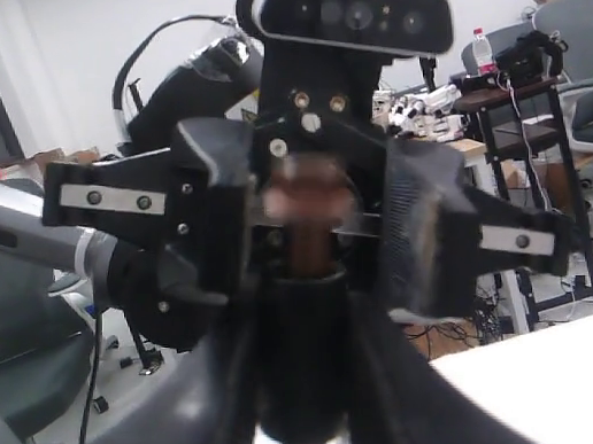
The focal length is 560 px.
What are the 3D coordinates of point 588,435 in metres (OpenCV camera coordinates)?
(0.272, 0.198, 0.545)

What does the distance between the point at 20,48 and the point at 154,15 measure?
0.966m

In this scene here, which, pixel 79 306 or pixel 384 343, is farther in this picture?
pixel 79 306

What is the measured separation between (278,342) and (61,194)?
0.365ft

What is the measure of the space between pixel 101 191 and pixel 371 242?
0.090m

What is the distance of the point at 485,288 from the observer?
2.325 metres

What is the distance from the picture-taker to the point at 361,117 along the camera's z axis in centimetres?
19.9

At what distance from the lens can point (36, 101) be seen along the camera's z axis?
4021mm

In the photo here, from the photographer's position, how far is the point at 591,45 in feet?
7.612

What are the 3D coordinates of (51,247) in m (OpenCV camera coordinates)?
(-0.148, 0.015, 0.346)

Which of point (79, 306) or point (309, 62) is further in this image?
point (79, 306)

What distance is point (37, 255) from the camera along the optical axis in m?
0.348

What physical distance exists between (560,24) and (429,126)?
2.947 ft

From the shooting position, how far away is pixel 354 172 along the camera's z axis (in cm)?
18.9

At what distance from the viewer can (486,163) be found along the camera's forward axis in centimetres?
184.9

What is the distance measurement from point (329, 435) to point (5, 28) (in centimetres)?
449.6

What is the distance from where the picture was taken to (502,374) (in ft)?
2.192

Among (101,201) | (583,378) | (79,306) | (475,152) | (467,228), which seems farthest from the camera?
(79,306)

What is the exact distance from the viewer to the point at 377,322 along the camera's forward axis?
104 millimetres

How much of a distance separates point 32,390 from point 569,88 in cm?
217.1

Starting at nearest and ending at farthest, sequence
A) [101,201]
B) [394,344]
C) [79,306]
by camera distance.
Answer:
[394,344] → [101,201] → [79,306]

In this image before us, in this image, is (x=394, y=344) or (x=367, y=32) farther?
(x=367, y=32)

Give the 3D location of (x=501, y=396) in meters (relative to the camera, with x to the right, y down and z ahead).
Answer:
(0.223, 0.189, 0.634)
